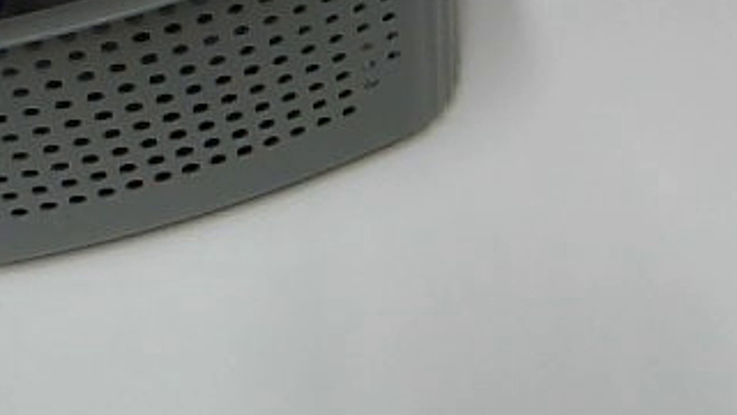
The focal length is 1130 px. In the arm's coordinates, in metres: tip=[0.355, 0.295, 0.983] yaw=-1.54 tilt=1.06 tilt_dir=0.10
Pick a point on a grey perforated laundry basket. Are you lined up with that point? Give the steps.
Grey perforated laundry basket: at (148, 109)
Spot straight below the gripper: below the picture
Gap right in the picture ≈ -0.099 m
Gap up in the picture ≈ 0.183 m
Picture right, in the arm's axes = (cos(yaw), sin(yaw)) = (cos(-1.54), sin(-1.54)) = (0.031, -1.000)
Picture up, in the arm's axes = (-sin(yaw), cos(yaw)) = (1.000, 0.031)
Move = gap right · picture right + gap up · picture up = -0.099 · (0.031, -1.000) + 0.183 · (1.000, 0.031) = (0.180, 0.105) m
Target = tip + move = (0.355, 0.295) + (0.180, 0.105) = (0.535, 0.400) m
Distance to move = √(0.180² + 0.105²) = 0.208 m
Lined up (within 0.02 m)? 0.208 ≥ 0.02, so no
